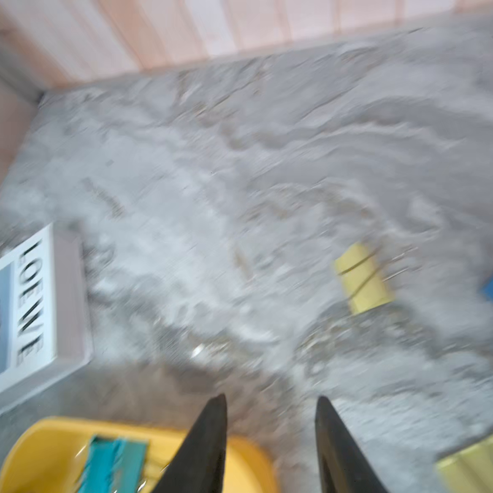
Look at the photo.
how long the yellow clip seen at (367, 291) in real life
Approx. 5.7 centimeters.

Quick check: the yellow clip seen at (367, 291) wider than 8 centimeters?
No.

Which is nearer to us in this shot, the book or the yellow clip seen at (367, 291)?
The yellow clip.

